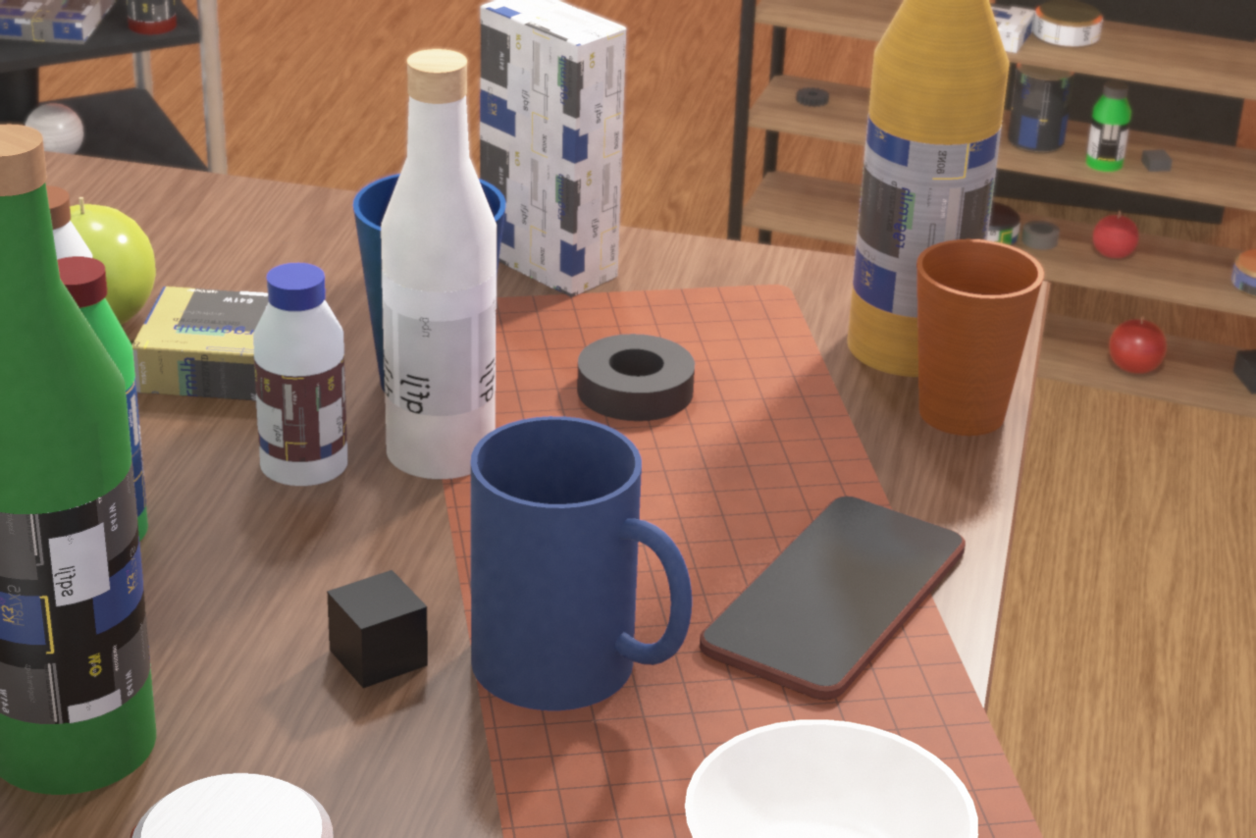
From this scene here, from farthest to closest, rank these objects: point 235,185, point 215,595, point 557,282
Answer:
point 235,185
point 557,282
point 215,595

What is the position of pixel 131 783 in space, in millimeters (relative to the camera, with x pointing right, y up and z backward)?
(-223, -164, -1055)

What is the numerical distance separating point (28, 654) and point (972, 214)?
1.983ft

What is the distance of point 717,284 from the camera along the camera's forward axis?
1.480 metres

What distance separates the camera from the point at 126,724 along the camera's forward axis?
104.6cm

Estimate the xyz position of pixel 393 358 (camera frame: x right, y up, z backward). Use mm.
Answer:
(-124, 32, -1250)

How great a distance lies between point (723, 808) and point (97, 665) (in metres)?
0.279

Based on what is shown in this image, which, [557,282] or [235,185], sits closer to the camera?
[557,282]

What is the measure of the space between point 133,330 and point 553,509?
0.452 meters

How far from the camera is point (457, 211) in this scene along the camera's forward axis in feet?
3.948

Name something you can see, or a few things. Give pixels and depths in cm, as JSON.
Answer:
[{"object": "box", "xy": [199, 343], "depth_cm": 133.3}, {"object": "cube", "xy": [378, 628], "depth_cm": 110.6}]

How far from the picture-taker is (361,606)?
3.658ft

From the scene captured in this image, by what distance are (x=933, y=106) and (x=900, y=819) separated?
439mm

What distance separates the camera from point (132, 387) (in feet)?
3.860

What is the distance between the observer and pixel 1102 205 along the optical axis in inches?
141.65

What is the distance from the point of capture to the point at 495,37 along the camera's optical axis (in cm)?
141.9

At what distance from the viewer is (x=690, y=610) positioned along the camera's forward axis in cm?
107.5

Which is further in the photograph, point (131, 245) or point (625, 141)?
point (625, 141)
